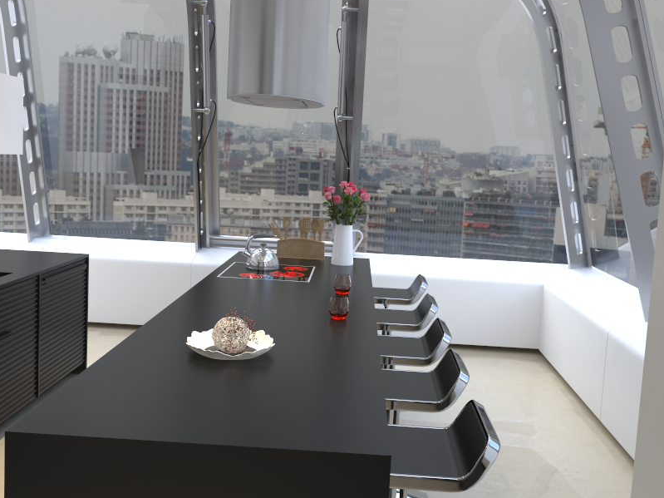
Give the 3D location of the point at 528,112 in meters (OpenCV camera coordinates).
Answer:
(1.69, -1.17, 6.30)

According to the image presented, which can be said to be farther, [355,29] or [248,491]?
[355,29]

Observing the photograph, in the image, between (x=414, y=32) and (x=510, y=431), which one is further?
(x=414, y=32)

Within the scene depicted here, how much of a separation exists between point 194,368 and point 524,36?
4603 millimetres

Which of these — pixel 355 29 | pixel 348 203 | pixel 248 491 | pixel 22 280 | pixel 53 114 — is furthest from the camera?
pixel 53 114

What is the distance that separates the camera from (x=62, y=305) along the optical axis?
4745mm

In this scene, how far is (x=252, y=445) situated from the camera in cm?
193

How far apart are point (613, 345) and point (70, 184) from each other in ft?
16.0

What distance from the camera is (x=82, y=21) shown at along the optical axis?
20.3 ft

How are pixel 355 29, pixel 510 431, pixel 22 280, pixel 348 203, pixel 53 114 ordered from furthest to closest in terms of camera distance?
pixel 53 114
pixel 355 29
pixel 348 203
pixel 510 431
pixel 22 280

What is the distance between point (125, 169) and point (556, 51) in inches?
153

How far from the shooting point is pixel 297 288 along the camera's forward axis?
422 centimetres

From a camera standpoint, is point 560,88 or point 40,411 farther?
point 560,88

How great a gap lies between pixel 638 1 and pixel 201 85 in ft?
11.7

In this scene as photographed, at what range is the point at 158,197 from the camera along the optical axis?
22.3 feet

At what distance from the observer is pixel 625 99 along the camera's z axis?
487cm

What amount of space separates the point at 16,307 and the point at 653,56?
389cm

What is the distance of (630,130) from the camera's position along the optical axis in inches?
174

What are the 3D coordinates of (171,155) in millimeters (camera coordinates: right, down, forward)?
(-1443, -838, 6625)

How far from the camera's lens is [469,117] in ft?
20.8

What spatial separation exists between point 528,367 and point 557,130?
1992mm

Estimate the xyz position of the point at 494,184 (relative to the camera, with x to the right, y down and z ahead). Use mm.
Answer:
(1449, -580, 6571)

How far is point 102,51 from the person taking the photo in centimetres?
629
